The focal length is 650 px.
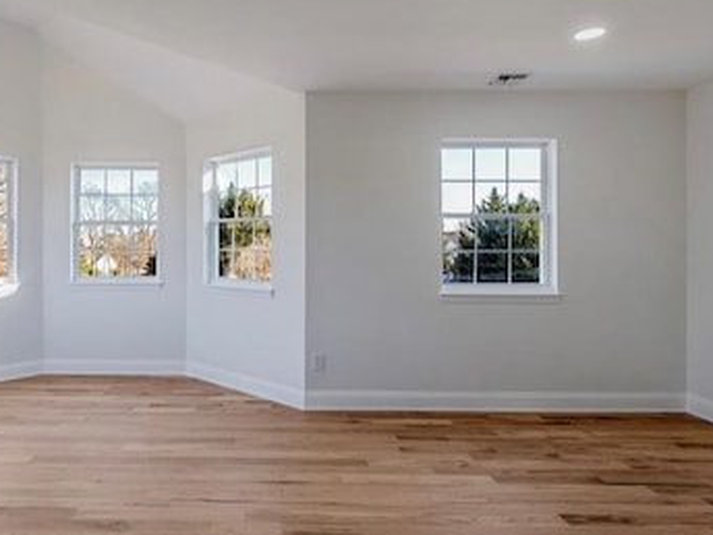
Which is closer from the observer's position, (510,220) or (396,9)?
(396,9)

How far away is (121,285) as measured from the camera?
5.67 metres

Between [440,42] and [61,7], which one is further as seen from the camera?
[440,42]

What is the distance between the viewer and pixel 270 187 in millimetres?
5142

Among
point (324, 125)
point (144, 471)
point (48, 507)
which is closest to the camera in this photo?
point (48, 507)

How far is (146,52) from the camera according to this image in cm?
503

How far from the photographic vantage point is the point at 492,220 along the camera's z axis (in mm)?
5129

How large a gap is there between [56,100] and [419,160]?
3.30 meters

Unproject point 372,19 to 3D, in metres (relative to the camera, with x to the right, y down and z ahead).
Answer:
(0.07, -1.26, 3.30)

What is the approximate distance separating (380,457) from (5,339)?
139 inches

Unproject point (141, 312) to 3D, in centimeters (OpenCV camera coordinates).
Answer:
(-198, 41, 572)

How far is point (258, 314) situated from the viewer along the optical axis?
17.0ft

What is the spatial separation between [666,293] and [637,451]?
144cm

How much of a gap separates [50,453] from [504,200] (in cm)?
363

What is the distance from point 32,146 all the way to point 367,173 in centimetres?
306

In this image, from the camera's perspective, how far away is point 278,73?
426 centimetres

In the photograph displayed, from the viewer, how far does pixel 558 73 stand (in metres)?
4.51

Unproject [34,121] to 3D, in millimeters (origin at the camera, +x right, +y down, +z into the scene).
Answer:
(-2902, -1323, 5377)

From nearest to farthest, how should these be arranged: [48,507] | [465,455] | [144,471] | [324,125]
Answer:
1. [48,507]
2. [144,471]
3. [465,455]
4. [324,125]

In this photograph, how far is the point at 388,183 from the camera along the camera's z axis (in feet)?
15.9

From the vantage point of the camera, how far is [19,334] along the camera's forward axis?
211 inches

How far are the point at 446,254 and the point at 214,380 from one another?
223 centimetres

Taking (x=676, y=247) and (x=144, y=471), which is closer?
(x=144, y=471)
